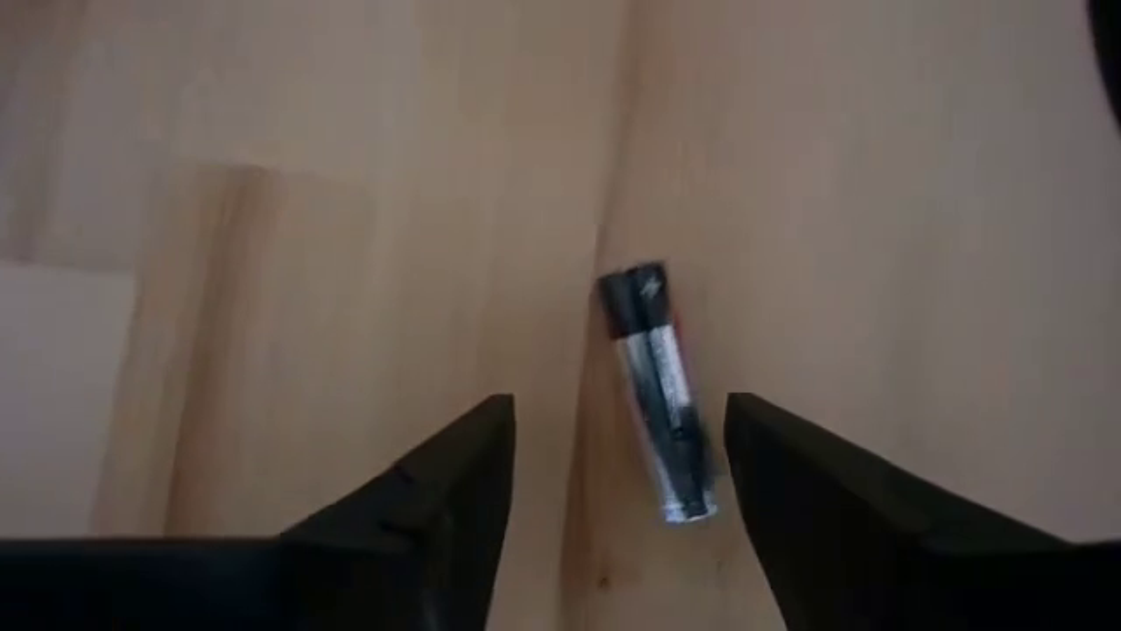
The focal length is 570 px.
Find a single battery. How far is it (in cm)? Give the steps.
Pixel: (661, 389)
Opposite edges: (628, 269), (689, 520)
Apparent size = √((689 − 628)² + (520 − 269)²) = 258 px
True size ≈ 5.5 cm
Depth = focal length × true size ÷ apparent size = 570 × 5.5 ÷ 258 = 12.2 cm
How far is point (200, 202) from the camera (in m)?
0.121
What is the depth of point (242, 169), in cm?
12.2
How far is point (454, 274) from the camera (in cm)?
12.4
